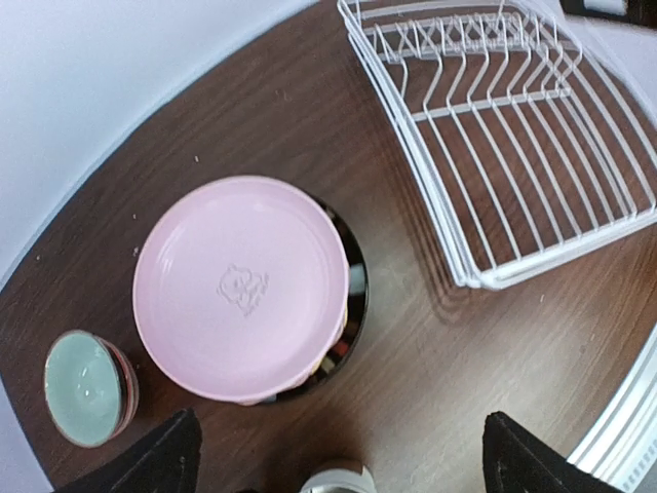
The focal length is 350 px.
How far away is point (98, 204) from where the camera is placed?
0.41 m

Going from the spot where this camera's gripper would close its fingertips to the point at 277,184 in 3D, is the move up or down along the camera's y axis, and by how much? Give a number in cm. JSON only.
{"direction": "up", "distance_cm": 11.9}

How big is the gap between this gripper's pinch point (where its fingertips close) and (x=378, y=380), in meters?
0.24

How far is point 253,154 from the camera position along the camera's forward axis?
0.40 metres

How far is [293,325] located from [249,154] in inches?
8.85

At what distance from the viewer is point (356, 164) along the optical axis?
385 mm

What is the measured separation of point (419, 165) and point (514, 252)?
0.14 metres

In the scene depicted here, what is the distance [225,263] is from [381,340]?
0.17 m

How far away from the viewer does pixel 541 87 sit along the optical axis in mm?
396

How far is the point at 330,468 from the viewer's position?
0.28m

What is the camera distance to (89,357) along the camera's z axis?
0.28 metres

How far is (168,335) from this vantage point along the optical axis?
10.91 inches

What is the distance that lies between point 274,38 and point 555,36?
473mm

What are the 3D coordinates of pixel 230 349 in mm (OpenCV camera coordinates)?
(-92, 80, 282)

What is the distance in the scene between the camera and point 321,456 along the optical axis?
30.6cm

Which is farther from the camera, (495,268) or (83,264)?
(83,264)

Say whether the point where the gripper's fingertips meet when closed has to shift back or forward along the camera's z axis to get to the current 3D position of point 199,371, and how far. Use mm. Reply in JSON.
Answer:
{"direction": "forward", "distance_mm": 172}

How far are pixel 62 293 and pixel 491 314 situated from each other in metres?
0.55

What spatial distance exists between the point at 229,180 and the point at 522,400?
0.37m

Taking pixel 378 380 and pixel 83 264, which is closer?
pixel 378 380

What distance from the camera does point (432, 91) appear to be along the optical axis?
405 mm

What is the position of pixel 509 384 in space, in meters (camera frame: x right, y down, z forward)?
(0.177, 0.131, 0.309)

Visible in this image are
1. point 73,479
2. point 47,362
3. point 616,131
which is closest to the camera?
point 47,362

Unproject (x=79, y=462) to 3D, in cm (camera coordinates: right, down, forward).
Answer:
(-34.3, 27.3, 31.4)

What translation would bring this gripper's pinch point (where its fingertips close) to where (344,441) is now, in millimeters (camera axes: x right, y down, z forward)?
(6, 129, 216)

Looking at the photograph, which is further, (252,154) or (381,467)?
(252,154)

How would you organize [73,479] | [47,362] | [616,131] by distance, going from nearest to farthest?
1. [47,362]
2. [73,479]
3. [616,131]
